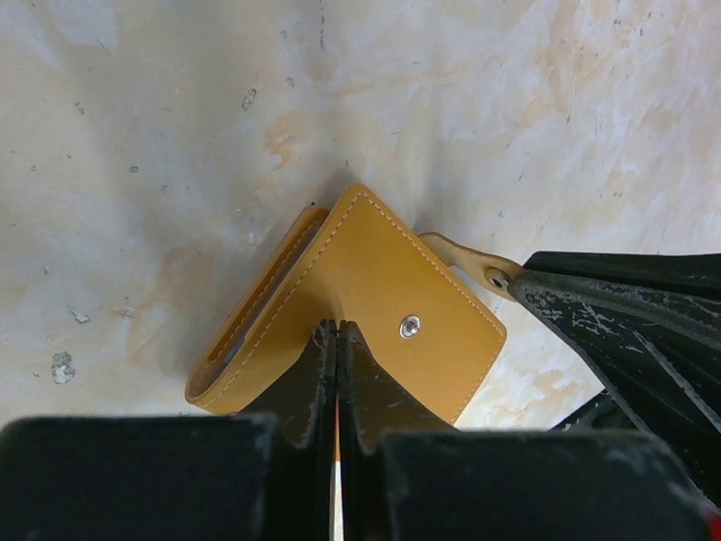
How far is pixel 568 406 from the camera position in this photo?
304 millimetres

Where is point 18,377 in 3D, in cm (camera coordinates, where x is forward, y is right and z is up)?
(11.7, -8.6, -2.7)

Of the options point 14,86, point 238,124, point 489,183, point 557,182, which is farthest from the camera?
point 557,182

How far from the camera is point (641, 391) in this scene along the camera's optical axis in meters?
0.139

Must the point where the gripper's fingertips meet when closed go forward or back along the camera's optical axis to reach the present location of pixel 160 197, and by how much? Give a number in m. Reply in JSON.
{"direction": "back", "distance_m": 0.026}

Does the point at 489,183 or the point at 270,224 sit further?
the point at 489,183

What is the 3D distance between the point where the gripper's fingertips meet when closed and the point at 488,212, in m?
0.088

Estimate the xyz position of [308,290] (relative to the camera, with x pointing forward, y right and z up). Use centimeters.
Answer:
(14.2, -1.5, -0.6)

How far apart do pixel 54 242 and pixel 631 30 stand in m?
0.236

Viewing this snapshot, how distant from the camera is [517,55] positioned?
0.179 metres

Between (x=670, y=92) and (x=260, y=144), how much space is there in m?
0.223

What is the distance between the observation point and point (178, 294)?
0.442 feet

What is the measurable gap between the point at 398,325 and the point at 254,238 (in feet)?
0.185

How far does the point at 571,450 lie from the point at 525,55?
181mm

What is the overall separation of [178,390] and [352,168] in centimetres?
8.7

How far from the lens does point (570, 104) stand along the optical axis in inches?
8.12

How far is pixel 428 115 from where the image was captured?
165 mm

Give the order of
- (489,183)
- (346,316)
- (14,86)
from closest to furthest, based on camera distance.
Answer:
1. (14,86)
2. (346,316)
3. (489,183)

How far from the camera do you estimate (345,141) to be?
15.0 centimetres

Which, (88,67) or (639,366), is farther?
(639,366)

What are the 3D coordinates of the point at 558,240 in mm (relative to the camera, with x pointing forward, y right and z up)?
(236, 94, 14)

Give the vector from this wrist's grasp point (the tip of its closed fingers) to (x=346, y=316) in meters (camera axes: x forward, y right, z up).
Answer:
(0.002, 0.003, 0.005)

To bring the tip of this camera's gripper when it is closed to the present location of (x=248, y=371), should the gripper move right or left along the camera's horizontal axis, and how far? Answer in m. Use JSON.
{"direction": "left", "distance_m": 0.025}

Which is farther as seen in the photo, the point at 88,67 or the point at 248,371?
the point at 248,371

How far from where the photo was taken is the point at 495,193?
19.8 cm

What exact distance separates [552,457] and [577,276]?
11.1 centimetres

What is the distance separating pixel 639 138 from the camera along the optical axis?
0.808ft
